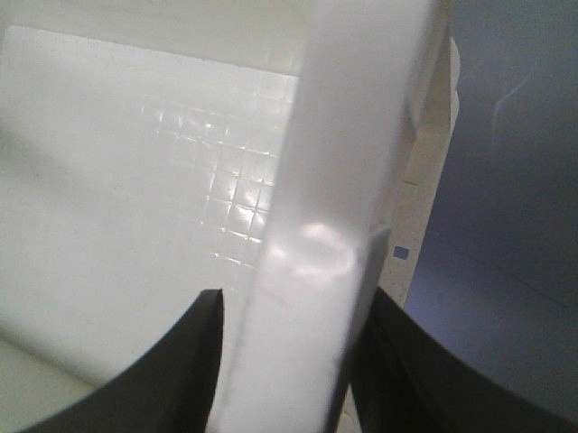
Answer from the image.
Say whether the spot at 349,391 sits closer to the lens than the spot at 475,402 does.

nope

Say the depth of the spot at 292,296. Answer in cm.

7.7 centimeters

Where along the depth axis is the spot at 147,316, counting from the camera, in cm?

33.7 centimeters

Range to the spot at 95,98, in cm?

35.3 centimeters

